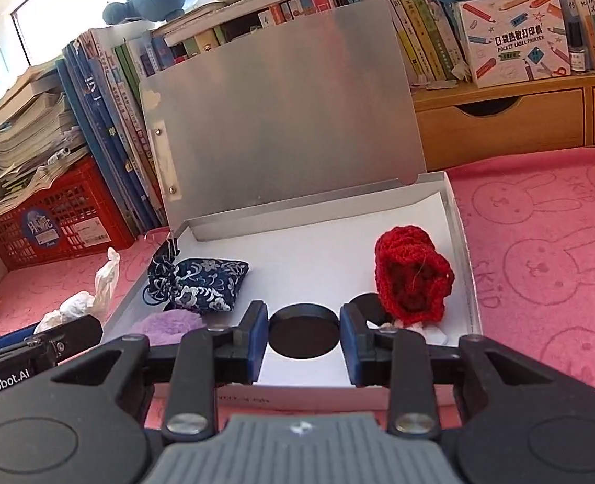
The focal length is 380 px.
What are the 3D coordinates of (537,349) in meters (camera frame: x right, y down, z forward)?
(0.151, 0.071, 0.207)

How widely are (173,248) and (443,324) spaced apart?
294mm

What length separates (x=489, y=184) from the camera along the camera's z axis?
0.372m

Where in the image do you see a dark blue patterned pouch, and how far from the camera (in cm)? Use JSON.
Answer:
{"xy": [197, 280], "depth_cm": 32.6}

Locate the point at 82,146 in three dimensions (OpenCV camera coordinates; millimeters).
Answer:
(-292, -125, 458)

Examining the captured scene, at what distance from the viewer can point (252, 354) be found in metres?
0.100

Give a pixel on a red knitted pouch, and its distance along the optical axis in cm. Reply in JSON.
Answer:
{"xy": [412, 283], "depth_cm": 23.8}

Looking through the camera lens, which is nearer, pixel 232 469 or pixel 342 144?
pixel 232 469

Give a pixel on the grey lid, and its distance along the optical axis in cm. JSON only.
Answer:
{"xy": [281, 105], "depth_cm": 39.9}

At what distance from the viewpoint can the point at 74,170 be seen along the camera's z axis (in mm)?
459

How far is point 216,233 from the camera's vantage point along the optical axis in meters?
0.448

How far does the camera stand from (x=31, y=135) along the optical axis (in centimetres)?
45.5

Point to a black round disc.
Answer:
(305,333)

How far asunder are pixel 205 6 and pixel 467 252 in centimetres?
38.5

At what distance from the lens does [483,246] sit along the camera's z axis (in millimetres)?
302

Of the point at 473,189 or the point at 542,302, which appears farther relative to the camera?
the point at 473,189

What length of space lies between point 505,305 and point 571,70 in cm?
28.4

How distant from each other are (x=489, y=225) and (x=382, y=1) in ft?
0.786

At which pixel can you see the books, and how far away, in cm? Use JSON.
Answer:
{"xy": [412, 16], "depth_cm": 38.3}

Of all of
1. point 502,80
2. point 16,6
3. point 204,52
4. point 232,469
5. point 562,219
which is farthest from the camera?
point 16,6

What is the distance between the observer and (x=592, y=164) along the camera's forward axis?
1.084 feet

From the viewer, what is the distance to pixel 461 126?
380 millimetres
